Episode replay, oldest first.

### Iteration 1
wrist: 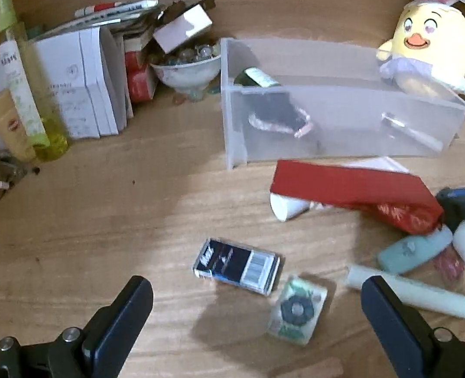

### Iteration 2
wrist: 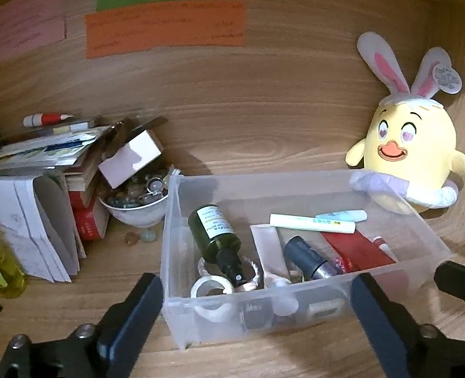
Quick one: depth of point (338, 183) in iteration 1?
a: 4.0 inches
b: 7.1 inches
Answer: b
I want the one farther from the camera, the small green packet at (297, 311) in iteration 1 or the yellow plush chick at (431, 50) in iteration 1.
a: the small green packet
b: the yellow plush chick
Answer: b
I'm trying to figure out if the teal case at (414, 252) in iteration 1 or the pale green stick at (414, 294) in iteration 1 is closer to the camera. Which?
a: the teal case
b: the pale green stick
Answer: b
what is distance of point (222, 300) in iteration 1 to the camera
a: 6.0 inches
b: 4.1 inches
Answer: a
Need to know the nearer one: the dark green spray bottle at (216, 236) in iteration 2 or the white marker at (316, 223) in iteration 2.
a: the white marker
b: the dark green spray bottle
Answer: b
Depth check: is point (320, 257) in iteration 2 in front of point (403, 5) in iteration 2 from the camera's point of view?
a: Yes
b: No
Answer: a
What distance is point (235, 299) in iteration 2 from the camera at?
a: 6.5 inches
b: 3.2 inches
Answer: a
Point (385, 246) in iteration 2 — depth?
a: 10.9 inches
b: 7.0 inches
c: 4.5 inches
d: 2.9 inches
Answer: a
